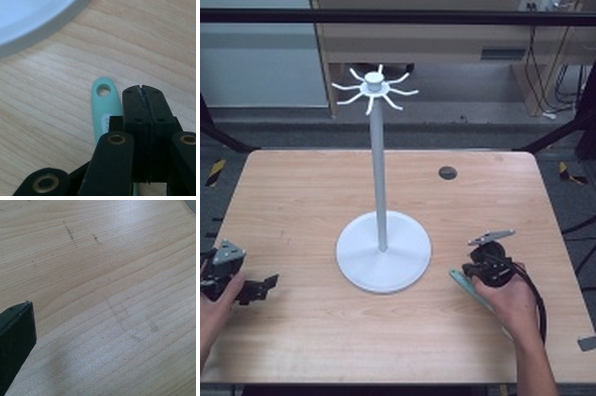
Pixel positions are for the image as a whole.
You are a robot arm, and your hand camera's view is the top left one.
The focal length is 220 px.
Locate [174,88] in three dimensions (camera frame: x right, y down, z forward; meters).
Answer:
(0.044, -0.006, 0.123)

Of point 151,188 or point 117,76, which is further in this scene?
point 117,76

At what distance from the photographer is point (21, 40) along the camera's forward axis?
0.141 metres

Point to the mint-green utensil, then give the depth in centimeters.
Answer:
(103,106), 12.0 centimeters

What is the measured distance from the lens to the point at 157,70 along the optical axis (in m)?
0.128

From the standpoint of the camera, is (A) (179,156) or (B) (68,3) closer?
(A) (179,156)

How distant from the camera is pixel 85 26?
144mm

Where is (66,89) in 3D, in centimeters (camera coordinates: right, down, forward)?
(-1.9, -0.5, 13.4)

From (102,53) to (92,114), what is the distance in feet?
0.131

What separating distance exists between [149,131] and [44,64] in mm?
90

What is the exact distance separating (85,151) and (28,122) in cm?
3.7

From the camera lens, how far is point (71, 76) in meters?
0.136

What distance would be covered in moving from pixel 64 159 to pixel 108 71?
0.184 feet

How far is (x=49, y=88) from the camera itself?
136mm

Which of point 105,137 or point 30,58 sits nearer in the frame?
point 105,137

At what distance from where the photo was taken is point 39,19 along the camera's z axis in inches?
5.45

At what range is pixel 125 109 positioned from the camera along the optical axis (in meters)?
0.083

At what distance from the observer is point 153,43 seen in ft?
0.437
